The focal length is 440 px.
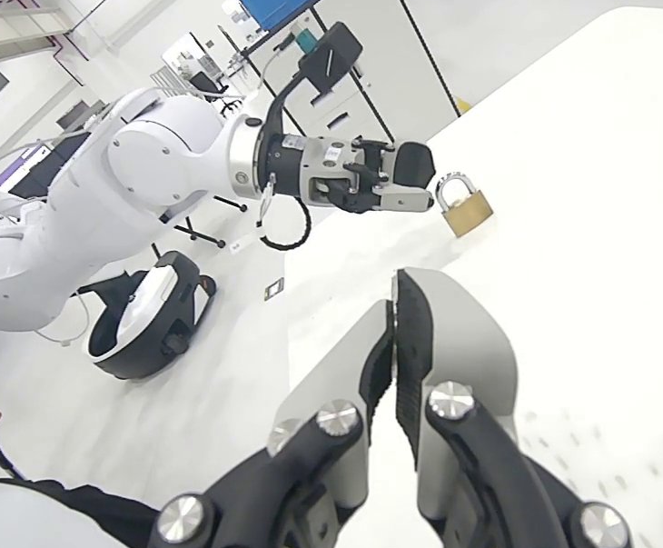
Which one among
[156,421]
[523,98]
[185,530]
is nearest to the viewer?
[185,530]

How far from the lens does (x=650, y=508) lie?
0.19 metres

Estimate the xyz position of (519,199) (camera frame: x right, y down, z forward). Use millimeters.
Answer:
(188, -75, 417)

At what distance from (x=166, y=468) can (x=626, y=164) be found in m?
1.99

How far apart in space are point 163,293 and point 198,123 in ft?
7.48

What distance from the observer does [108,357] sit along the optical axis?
244.9 centimetres

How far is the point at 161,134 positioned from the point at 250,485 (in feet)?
1.25

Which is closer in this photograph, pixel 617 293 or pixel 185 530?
pixel 185 530

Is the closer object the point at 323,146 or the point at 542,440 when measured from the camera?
the point at 542,440

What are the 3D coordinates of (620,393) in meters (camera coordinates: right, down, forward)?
(0.169, 0.068, 0.233)

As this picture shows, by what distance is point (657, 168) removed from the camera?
0.33 metres

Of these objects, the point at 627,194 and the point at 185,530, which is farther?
the point at 627,194

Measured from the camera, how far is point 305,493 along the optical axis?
80mm

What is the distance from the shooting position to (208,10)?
5815mm

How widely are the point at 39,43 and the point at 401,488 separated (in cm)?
738.1

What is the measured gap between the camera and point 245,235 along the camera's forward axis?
3.16 m

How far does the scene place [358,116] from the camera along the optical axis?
215.1 cm

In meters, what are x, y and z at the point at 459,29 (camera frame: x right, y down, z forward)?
(1.025, -1.945, 3.416)

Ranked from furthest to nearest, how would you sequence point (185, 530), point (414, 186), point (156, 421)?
point (156, 421), point (414, 186), point (185, 530)

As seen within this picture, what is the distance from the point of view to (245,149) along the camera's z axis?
40.5 centimetres

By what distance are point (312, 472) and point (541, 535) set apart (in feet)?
0.13

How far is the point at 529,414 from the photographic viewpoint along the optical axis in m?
0.26

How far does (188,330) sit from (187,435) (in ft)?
2.55
